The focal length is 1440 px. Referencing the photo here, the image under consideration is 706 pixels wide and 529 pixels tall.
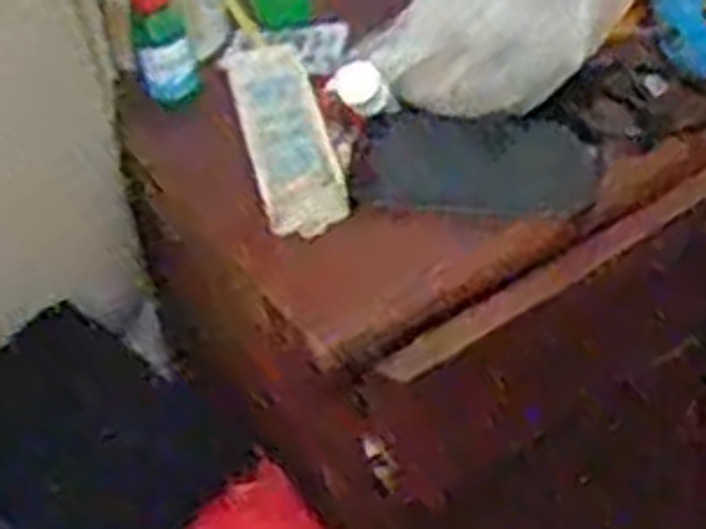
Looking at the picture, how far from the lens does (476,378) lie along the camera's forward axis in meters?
0.948

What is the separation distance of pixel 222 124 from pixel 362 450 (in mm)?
240

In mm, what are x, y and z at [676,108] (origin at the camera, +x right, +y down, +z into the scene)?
(225, -109, 989)

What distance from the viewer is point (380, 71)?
37.93 inches

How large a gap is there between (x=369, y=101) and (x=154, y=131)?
143 mm

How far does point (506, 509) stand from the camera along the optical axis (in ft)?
3.339

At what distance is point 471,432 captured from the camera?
977mm

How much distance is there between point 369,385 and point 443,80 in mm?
205

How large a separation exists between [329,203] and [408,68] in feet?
0.346

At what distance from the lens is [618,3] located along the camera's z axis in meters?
0.869

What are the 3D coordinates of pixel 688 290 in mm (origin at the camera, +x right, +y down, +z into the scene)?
(234, 18, 990)

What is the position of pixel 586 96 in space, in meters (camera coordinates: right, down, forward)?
(0.161, -0.116, 0.984)

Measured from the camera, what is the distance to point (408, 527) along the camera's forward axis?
3.277 ft

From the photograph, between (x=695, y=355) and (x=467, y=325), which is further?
(x=695, y=355)

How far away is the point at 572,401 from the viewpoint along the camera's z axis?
99.4cm

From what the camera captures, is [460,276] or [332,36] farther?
[332,36]

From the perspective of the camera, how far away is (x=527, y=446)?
3.292 feet

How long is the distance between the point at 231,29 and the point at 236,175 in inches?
5.04

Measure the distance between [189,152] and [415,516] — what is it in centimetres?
29.4

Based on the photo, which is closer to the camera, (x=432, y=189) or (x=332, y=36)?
(x=432, y=189)

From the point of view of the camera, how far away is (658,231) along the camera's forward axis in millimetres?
950
